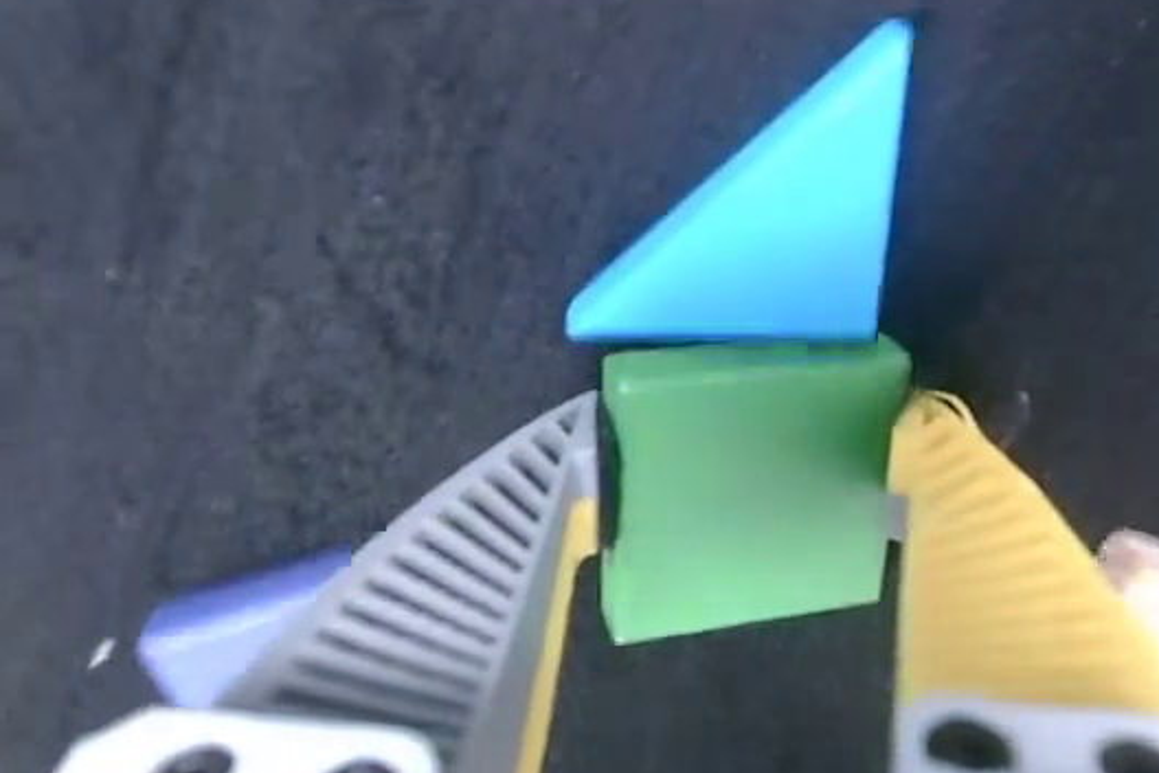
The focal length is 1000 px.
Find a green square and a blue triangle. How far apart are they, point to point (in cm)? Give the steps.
Green square: at (754, 444), depth ≈ 10.9 cm
Blue triangle: at (773, 253), depth ≈ 10.3 cm
Difference in the image plane ≈ 2.1 cm
Depth difference = 10.9 − 10.3 = 0.6 cm
Total distance = √(difference in the image plane² + depth difference²) = √(2.1² + 0.6²) = 2.2 cm
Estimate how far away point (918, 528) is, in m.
0.103
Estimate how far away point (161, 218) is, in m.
0.101
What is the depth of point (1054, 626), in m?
0.089
